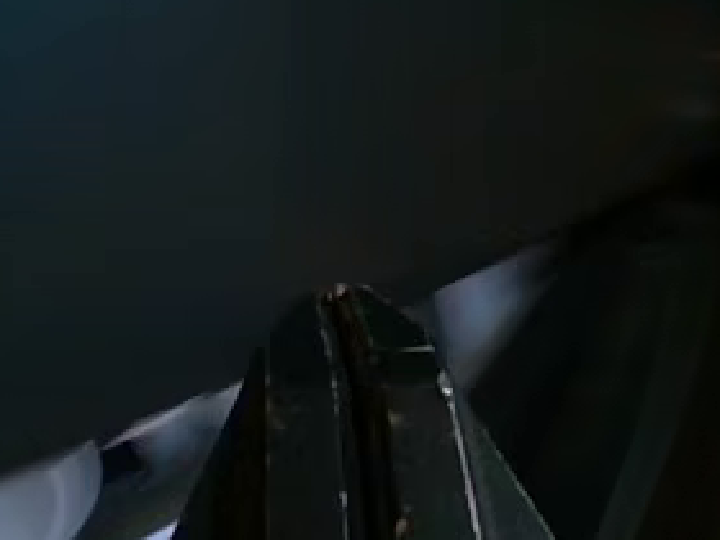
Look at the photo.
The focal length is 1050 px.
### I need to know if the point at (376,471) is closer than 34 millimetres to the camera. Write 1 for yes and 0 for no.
0

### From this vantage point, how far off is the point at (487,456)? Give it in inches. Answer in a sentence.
Measured from the camera, the point at (487,456) is 3.3 inches away.

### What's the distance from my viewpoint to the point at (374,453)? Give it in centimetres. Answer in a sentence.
The point at (374,453) has a depth from the camera of 7.9 centimetres.

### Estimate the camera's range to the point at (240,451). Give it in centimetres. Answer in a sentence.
From the lens, the point at (240,451) is about 8.2 centimetres away.

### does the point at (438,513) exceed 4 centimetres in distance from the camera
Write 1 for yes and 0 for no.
1

